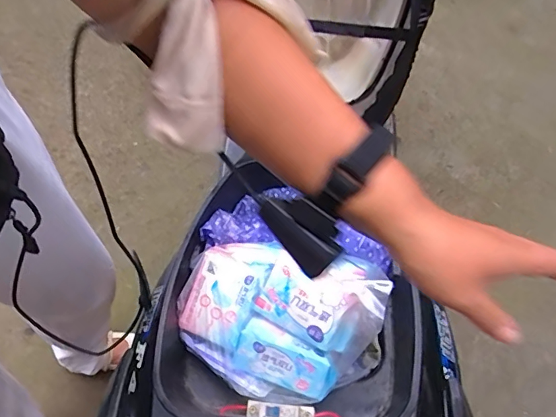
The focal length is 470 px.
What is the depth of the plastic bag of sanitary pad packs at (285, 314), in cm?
58.0
